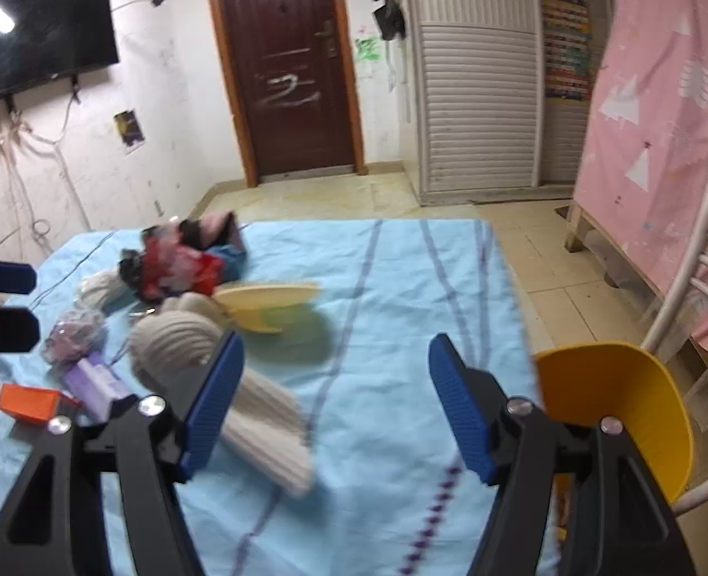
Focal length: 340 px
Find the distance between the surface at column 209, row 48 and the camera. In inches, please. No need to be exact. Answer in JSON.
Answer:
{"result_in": 69}
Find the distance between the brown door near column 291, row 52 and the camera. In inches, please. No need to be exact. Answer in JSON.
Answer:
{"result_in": 74}
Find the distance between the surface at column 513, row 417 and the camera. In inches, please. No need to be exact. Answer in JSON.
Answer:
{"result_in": 3}
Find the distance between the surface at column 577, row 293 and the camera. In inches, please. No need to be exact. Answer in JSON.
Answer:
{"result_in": 49}
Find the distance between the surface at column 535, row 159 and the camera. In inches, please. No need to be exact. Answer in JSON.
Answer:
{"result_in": 68}
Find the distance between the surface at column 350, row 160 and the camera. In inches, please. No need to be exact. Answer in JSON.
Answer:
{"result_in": 94}
